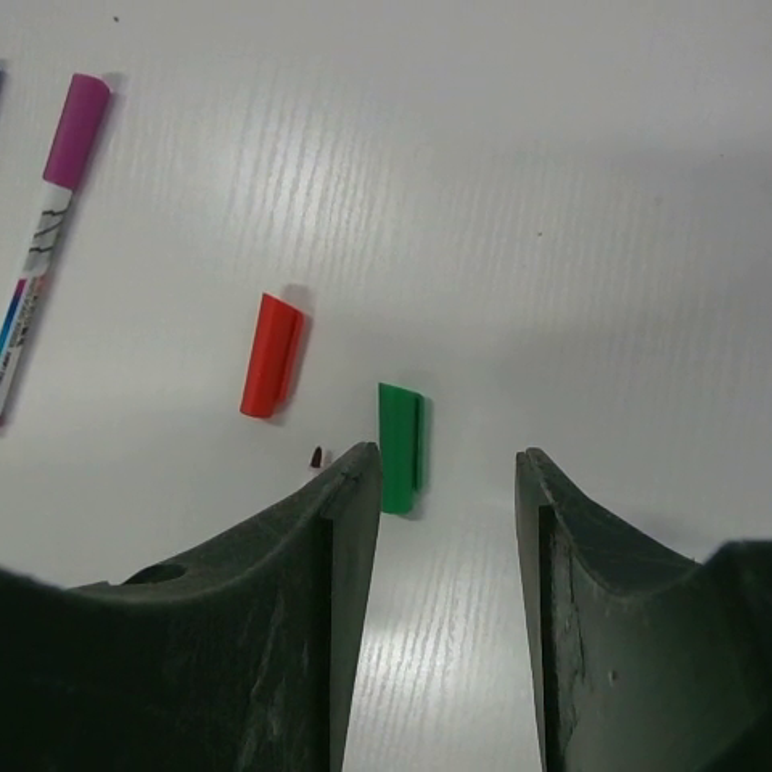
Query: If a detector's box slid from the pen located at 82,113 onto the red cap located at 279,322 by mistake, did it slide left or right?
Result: Right
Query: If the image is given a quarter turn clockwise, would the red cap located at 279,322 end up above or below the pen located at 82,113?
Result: Below
